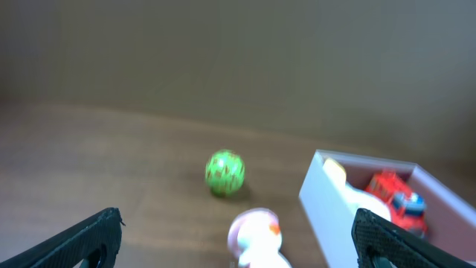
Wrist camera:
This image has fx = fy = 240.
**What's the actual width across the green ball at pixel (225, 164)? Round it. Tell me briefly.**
The green ball at pixel (225, 164): about 6 cm.

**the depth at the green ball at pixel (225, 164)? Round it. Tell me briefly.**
About 37 cm from the camera.

